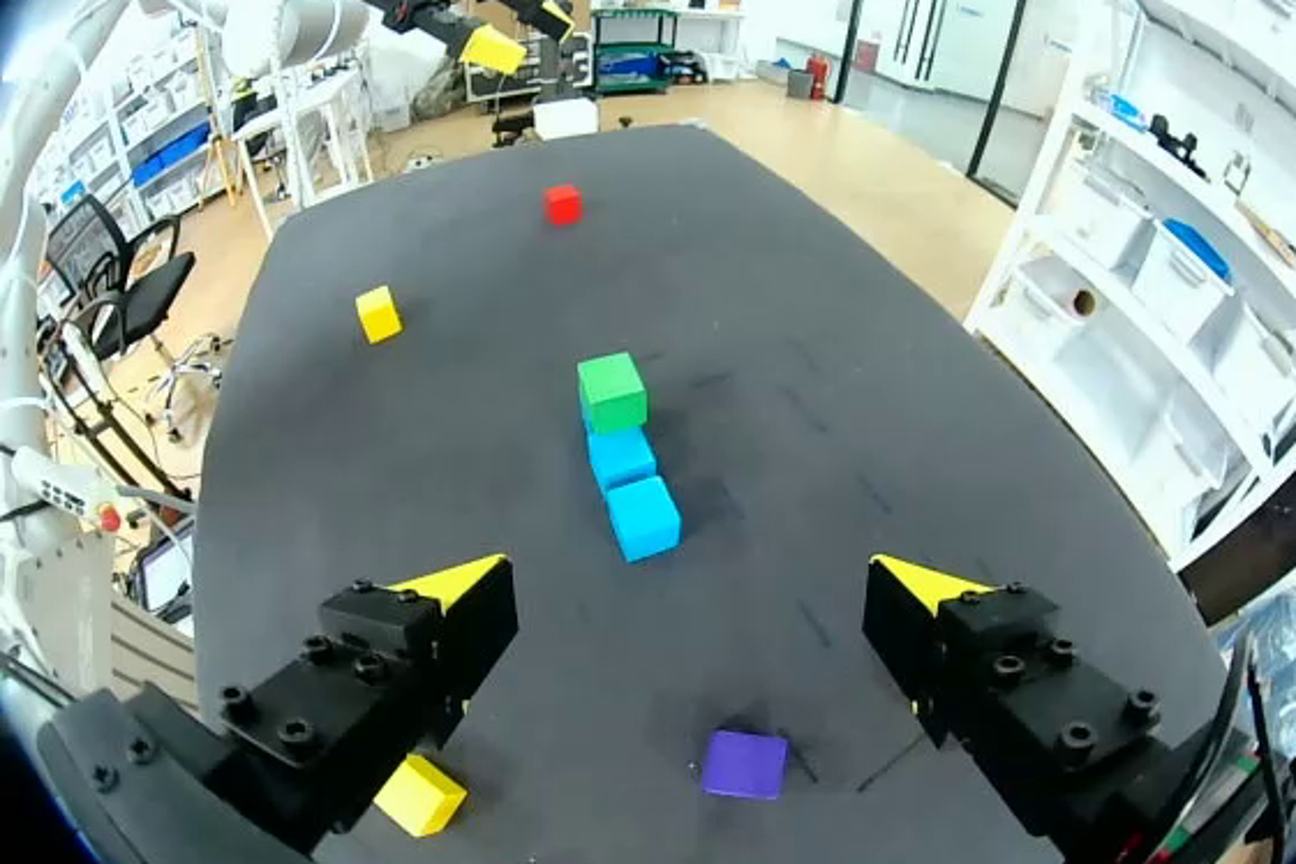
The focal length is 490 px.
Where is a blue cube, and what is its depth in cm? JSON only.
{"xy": [643, 514], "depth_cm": 23.6}
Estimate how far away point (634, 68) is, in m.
3.439
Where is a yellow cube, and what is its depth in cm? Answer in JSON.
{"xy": [377, 306], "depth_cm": 32.1}
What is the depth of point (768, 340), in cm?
37.7
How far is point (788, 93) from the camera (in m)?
3.661
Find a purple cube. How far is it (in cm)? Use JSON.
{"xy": [742, 765], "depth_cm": 15.7}
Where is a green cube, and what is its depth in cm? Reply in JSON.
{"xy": [613, 396], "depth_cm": 24.9}
